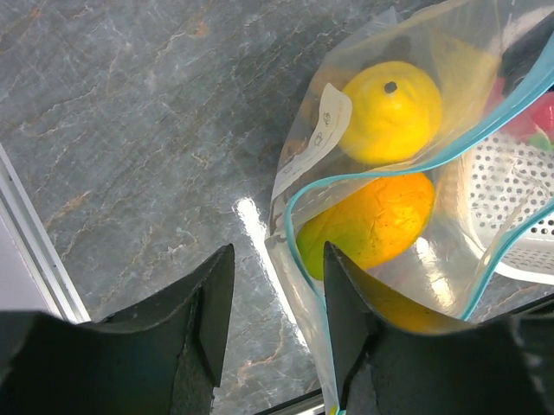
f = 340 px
Compare the point at (352, 380) with the point at (54, 176): which one is closer to the camera?
=> The point at (352, 380)
How far does the camera sit from the point at (32, 64) (m)? Roughly is fine.
=> Roughly 0.37 meters
What distance separates the point at (263, 360) from the camera (m)? Roughly is fine.
=> Roughly 0.41 meters
